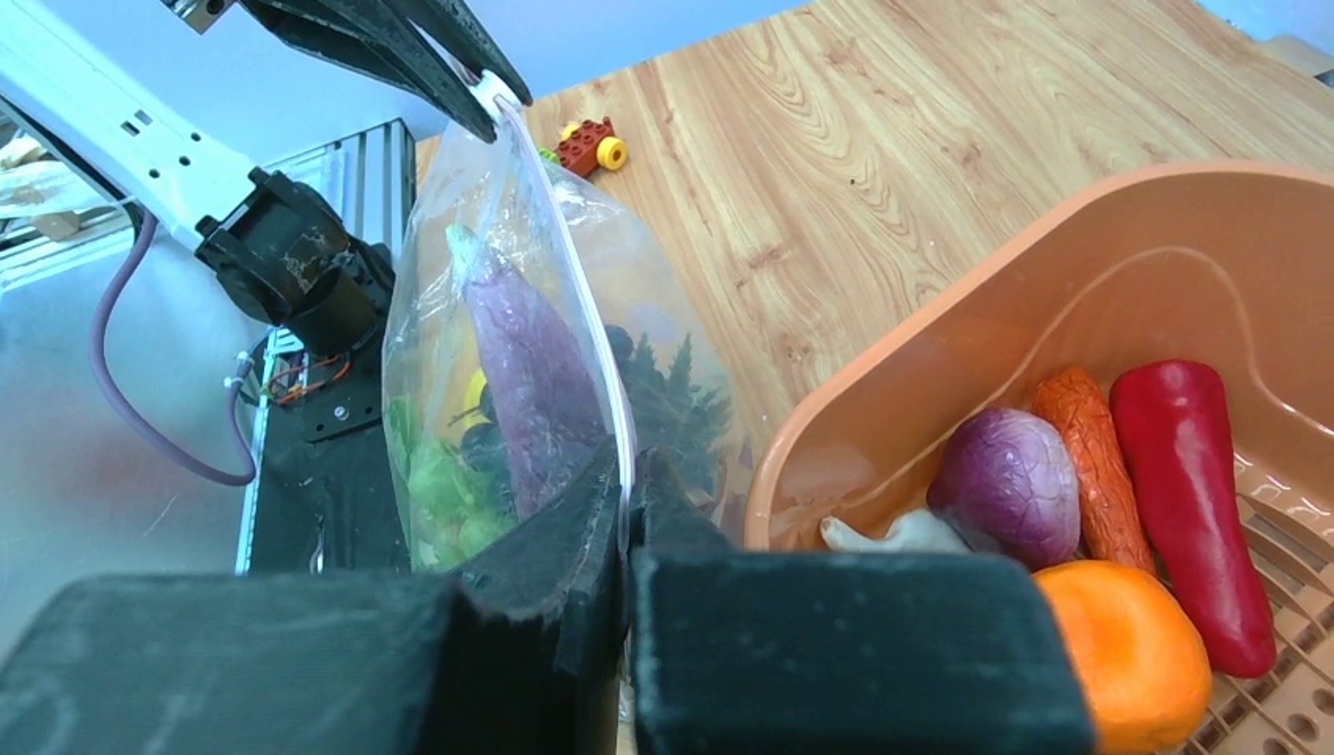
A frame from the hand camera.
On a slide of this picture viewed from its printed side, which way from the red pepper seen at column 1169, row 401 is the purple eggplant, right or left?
left
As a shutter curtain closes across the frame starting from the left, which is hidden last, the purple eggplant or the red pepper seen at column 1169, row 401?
the red pepper
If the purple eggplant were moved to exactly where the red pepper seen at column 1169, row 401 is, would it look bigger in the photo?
no
